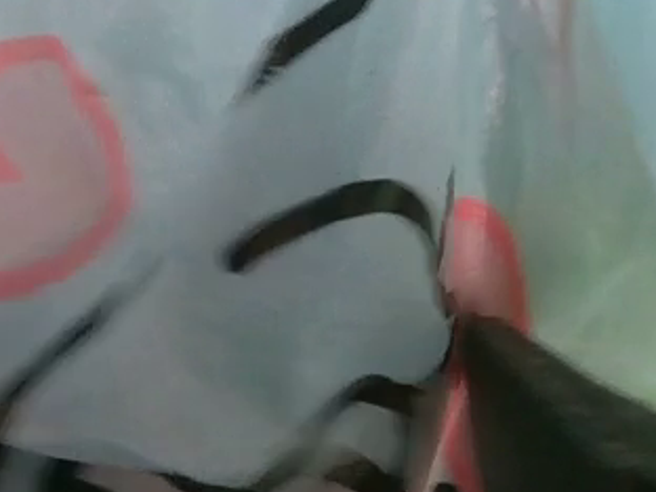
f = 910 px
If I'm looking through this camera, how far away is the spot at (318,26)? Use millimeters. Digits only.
93
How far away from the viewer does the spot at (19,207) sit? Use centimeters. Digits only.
8.7
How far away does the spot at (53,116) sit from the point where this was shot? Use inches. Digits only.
3.4
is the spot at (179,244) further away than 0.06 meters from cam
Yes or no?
Yes
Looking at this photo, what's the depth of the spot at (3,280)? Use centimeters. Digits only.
8.8
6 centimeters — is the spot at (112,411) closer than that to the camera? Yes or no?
No
